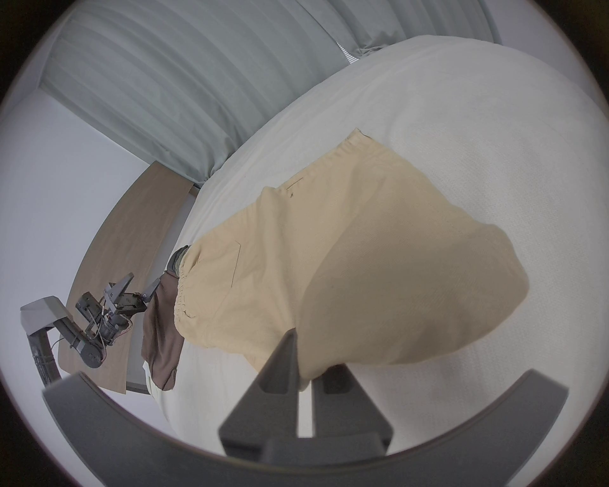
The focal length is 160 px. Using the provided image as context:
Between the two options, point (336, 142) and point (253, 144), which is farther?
point (253, 144)

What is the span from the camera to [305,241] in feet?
0.535

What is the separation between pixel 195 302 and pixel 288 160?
13.10 inches

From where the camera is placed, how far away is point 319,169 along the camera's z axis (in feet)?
0.695

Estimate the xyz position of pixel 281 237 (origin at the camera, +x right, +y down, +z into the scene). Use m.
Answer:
(-0.025, -0.007, 0.180)

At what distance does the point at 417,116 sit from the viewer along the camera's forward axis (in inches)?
6.50

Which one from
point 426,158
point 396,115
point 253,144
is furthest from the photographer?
point 253,144

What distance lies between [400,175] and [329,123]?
28.9cm

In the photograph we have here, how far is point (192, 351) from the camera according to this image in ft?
0.860

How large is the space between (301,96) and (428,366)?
1180 mm

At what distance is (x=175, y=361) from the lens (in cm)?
28.5

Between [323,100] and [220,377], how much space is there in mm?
757

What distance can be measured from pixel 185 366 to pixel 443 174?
531mm

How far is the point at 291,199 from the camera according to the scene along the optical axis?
0.724 ft

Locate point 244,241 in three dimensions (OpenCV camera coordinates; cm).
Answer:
(-8.8, -0.3, 23.7)

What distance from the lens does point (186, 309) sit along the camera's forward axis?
0.246 metres

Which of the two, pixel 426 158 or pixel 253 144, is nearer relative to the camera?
pixel 426 158

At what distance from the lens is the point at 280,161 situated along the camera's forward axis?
1.208ft

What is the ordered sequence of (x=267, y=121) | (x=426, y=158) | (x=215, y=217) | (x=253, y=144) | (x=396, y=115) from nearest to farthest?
(x=426, y=158) → (x=396, y=115) → (x=215, y=217) → (x=253, y=144) → (x=267, y=121)

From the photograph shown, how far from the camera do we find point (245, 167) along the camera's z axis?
0.561 m

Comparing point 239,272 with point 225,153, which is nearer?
point 239,272

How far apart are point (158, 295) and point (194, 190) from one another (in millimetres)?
1081

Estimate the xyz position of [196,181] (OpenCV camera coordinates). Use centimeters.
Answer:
(-89.5, -51.6, 117.0)
